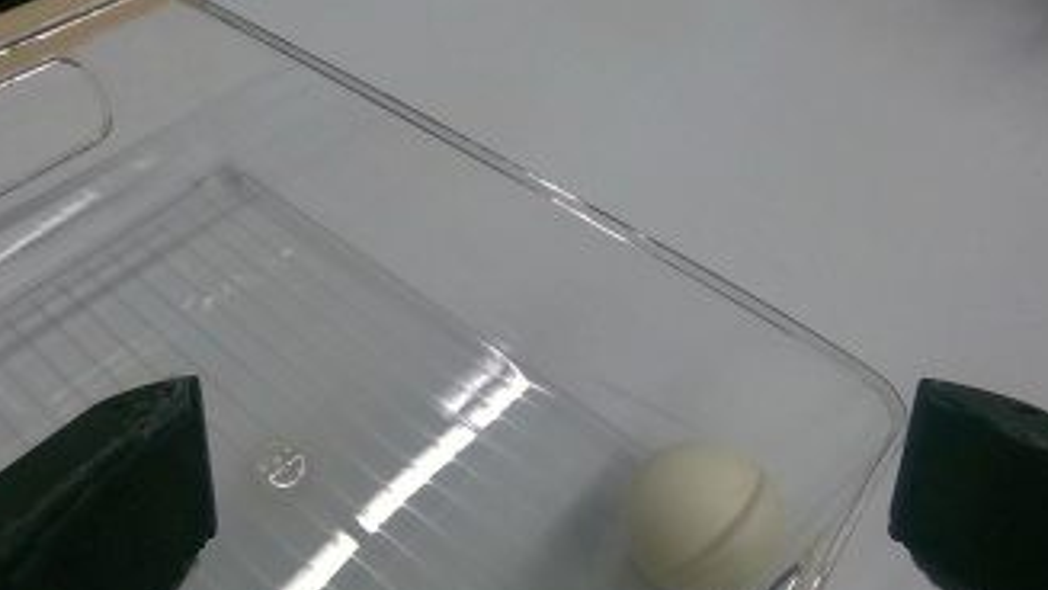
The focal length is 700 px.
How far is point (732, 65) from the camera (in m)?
0.350
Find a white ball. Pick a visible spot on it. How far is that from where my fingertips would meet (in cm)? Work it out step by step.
Where the fingertips would meet: pixel (549, 402), depth ≈ 11.4 cm
White ball: pixel (703, 508), depth ≈ 16.7 cm
Forward = object depth - fingertip depth = 16.7 - 11.4 = 5.3 cm
Right of the fingertips ≈ 4.2 cm
Down from the fingertips ≈ 2.9 cm
Total distance = sqrt(forward^2 + right^2 + down^2) = sqrt(5.3^2 + 4.2^2 + 2.9^2) = 7.4 cm
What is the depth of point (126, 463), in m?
0.067
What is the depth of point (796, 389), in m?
0.239
